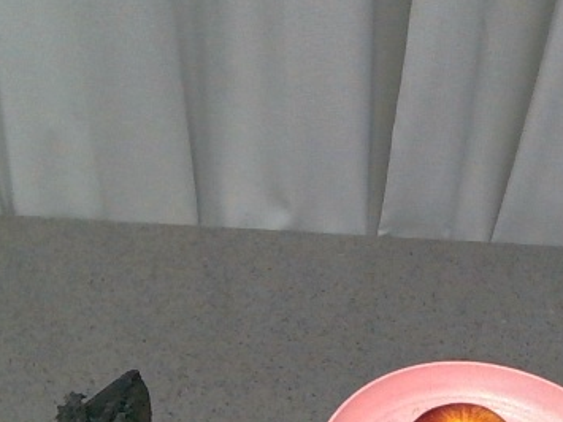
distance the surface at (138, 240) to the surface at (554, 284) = 43.9 cm
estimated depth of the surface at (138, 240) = 69.8 cm
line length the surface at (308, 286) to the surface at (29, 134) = 33.8 cm
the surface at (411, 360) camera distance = 51.5 cm
